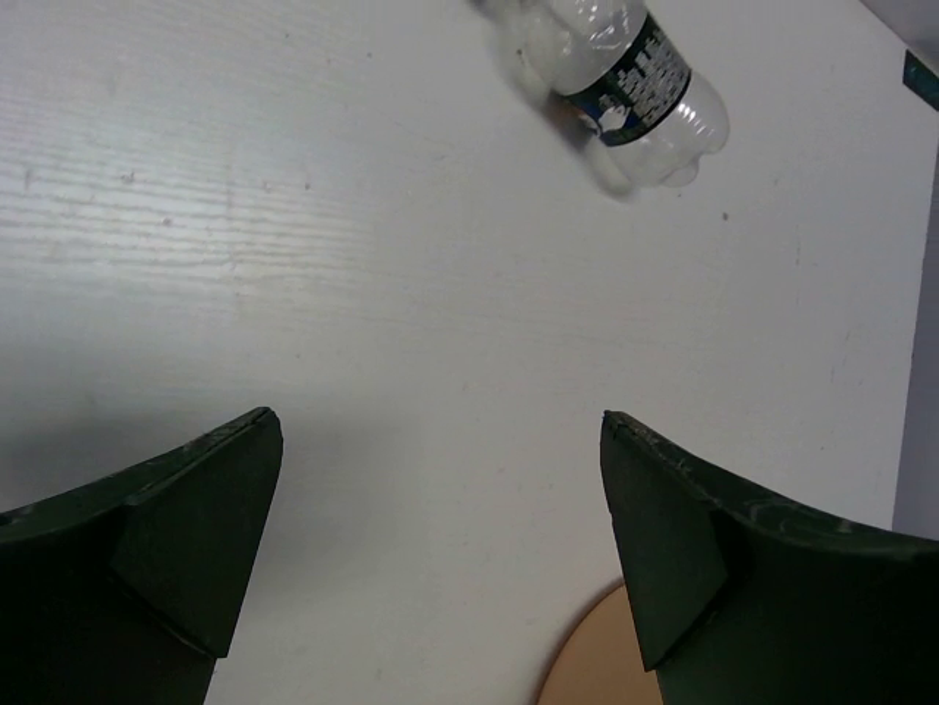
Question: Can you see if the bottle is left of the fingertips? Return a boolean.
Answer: False

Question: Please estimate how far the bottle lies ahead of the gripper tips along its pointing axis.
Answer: 200 millimeters in the pointing direction.

